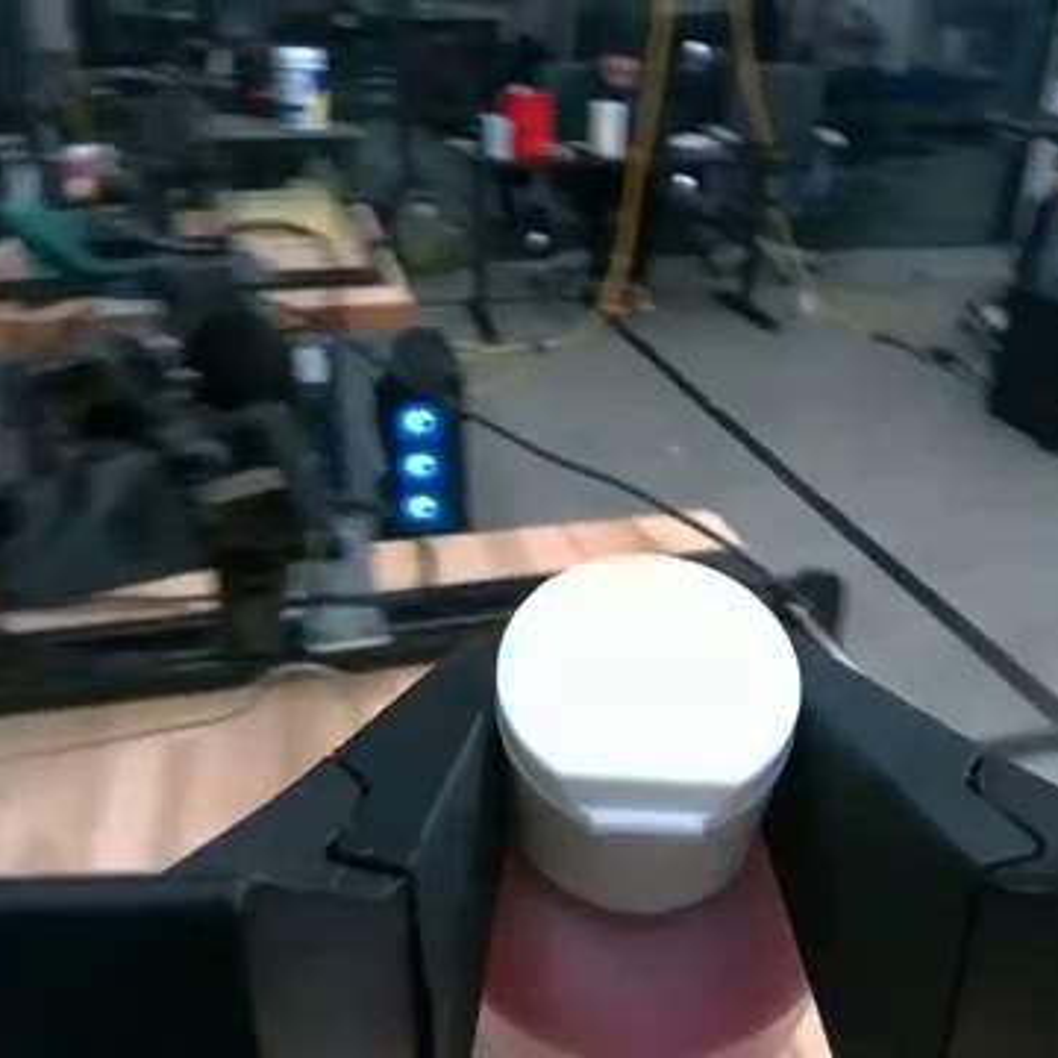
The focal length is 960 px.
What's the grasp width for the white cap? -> 2.7 cm
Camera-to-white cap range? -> 8.9 cm
